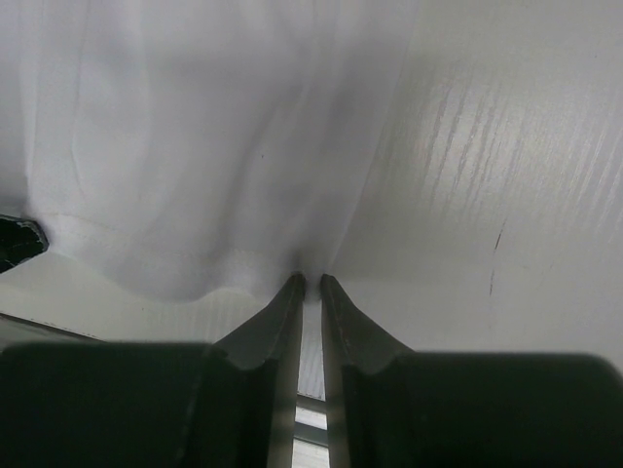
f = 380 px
How far would I have to move to get from pixel 390,87 to the white cloth at 195,127 in a straight line? Measure in centimeters. Just the number. 7.5
From this vantage point, how far off is pixel 34,124? Measure in centimeters. Just the number. 16.3
is the camera less than 8 cm away from pixel 331,287 No
Would you say pixel 408,212 lies more than 30 cm from where the camera is? No
How much is the distance from pixel 453,443 to pixel 34,124? Measure in centimeters. Just the number. 19.8
